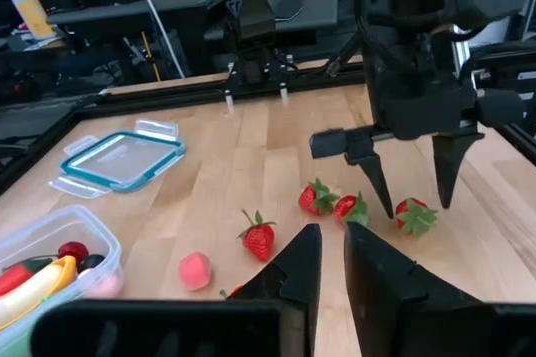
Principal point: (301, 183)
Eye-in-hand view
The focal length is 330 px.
Q: pos of the pink ball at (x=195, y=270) relative to cam, x right, y down, z forward, in mm
A: -94, 77, 285
